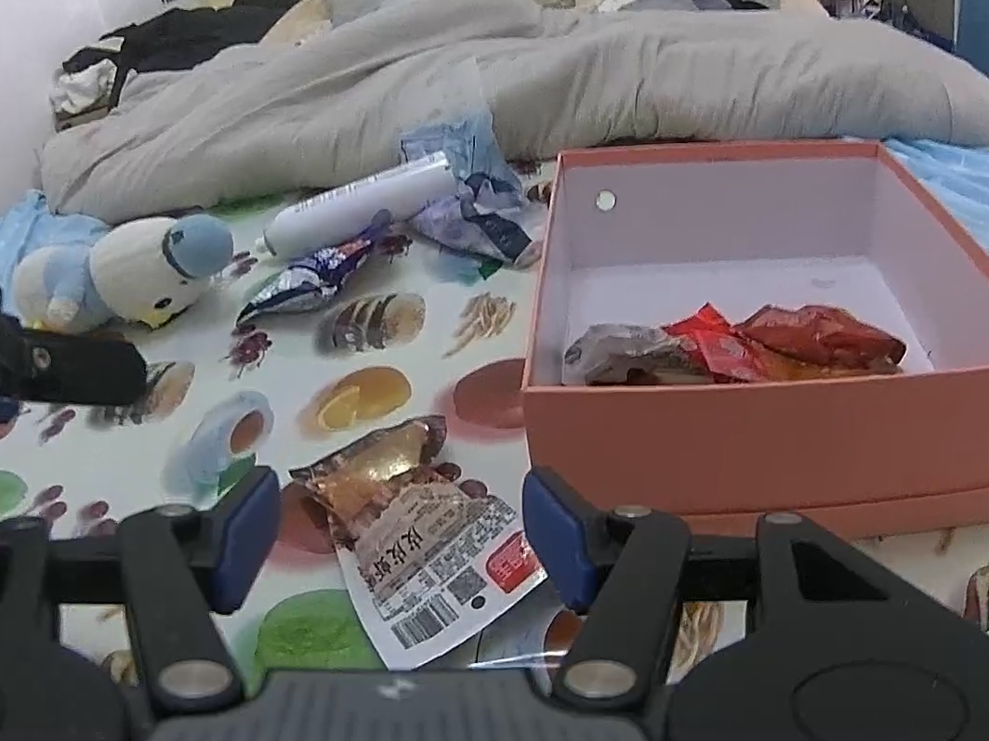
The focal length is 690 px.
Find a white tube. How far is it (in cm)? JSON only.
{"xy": [401, 192], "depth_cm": 73.7}
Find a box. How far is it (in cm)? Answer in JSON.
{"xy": [654, 229], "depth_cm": 60.4}
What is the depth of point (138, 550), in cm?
8.2
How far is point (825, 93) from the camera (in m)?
0.74
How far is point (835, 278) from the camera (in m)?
0.54
